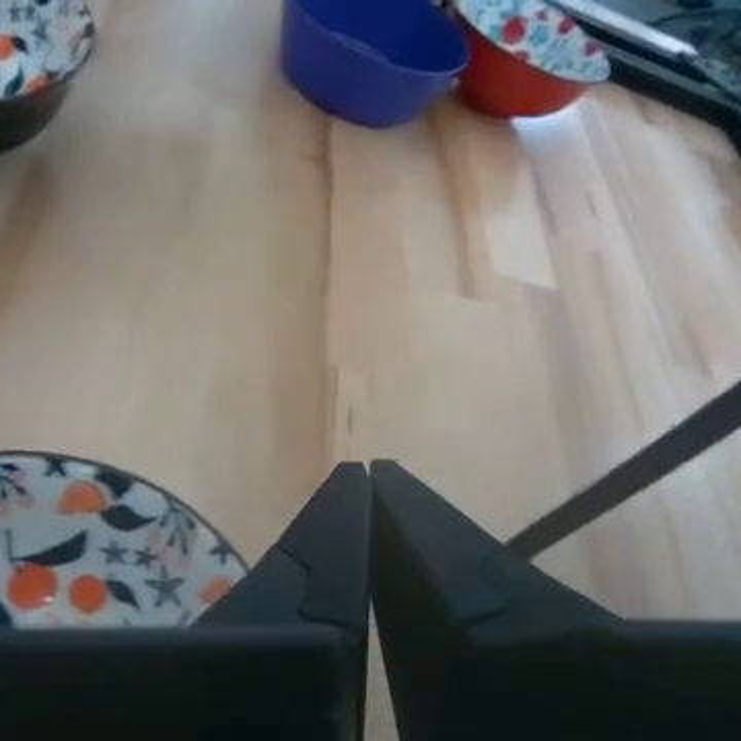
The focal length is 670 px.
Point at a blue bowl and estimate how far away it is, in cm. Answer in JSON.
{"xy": [361, 71], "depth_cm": 36.0}
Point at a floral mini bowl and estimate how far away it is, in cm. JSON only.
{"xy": [562, 54], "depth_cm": 47.0}
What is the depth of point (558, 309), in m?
0.36
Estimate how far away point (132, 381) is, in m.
0.24
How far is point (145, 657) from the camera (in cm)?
3.5
